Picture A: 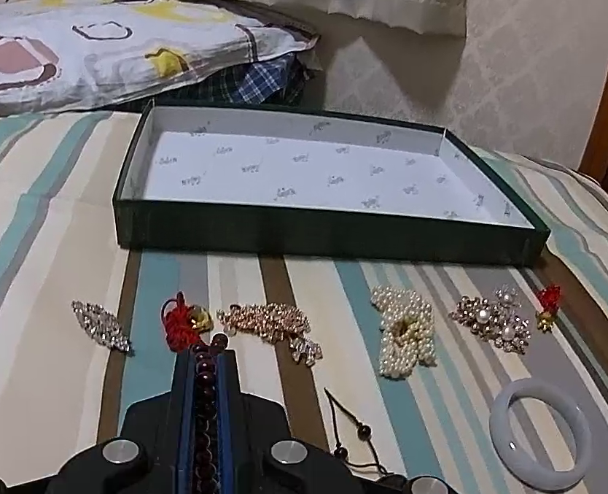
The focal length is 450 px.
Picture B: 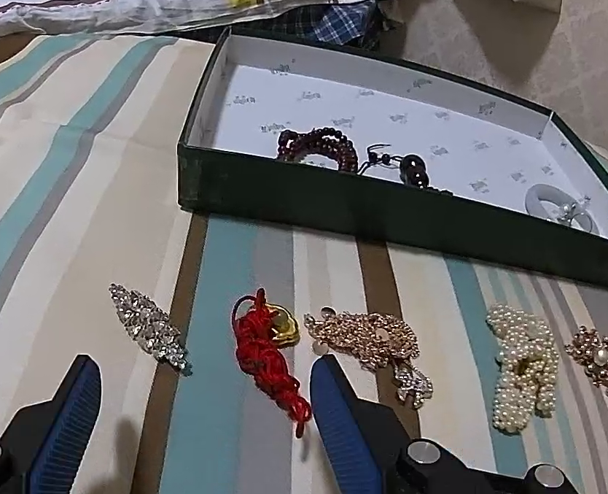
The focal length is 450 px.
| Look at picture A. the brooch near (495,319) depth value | 0.261 m |
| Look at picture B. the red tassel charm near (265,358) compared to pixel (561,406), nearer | the red tassel charm near (265,358) |
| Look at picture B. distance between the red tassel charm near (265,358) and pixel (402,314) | 0.073 m |
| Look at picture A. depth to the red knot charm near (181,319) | 0.213 m |
